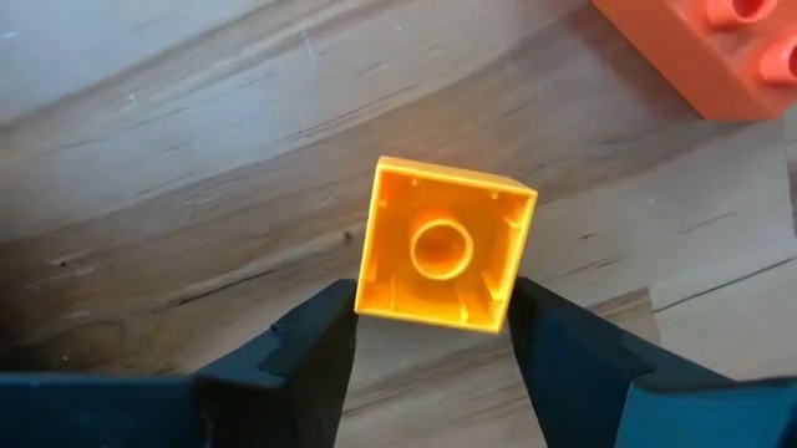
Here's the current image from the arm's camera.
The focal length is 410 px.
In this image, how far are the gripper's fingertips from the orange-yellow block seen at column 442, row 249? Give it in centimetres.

2.9

